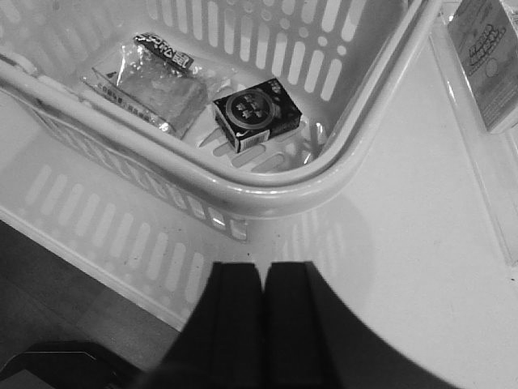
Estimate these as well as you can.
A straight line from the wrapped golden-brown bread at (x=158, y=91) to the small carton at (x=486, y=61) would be 13 inches long.
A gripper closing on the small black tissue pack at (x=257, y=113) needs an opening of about 3 inches.
